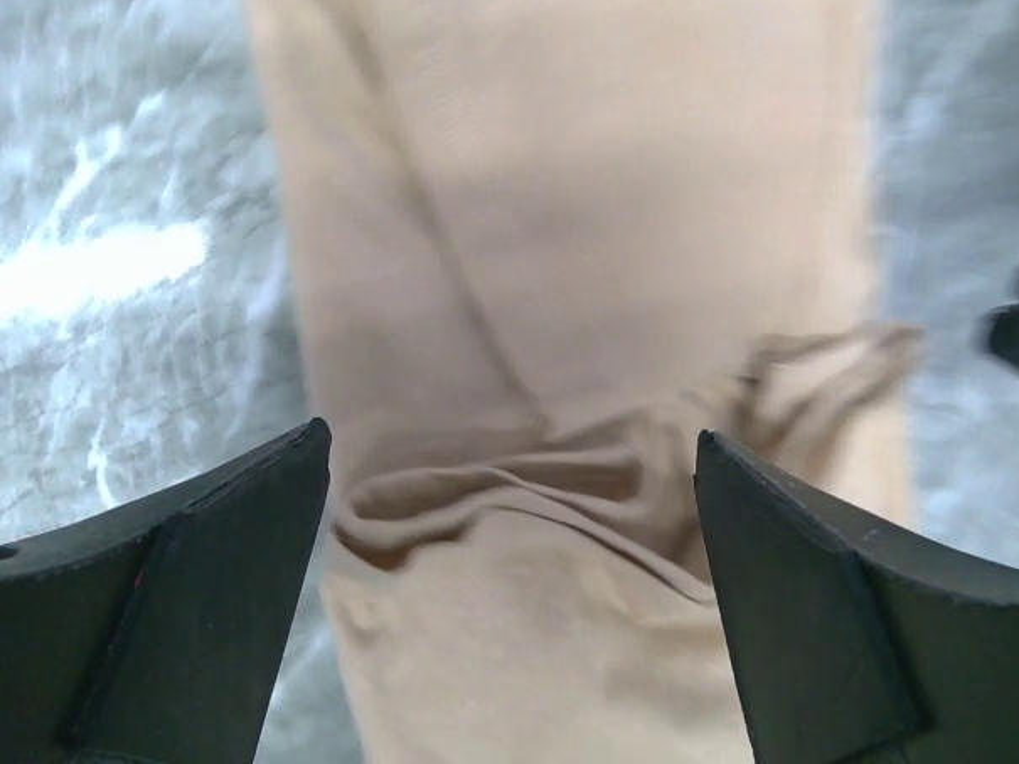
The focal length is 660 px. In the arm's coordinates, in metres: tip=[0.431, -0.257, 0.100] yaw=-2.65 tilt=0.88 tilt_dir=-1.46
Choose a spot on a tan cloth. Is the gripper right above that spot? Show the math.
Tan cloth: at (575, 174)
Spot straight below the gripper: (427, 399)
Gap right in the image: about 0.051 m
Gap up in the image: about 0.077 m
Image right, in the arm's axes = (cos(yaw), sin(yaw)) = (cos(-2.65), sin(-2.65)) = (-0.882, -0.472)
Image up, in the arm's axes = (-sin(yaw), cos(yaw)) = (0.472, -0.882)
Move = gap right * image right + gap up * image up = 0.051 * (-0.882, -0.472) + 0.077 * (0.472, -0.882) = (-0.009, -0.092) m
New position = tip + move = (0.431, -0.257) + (-0.009, -0.092) = (0.422, -0.349) m
Distance to move = sqrt((-0.009)^2 + (-0.092)^2) = 0.092 m
Lined up (within 0.02 m)? 0.092 >= 0.02, so no
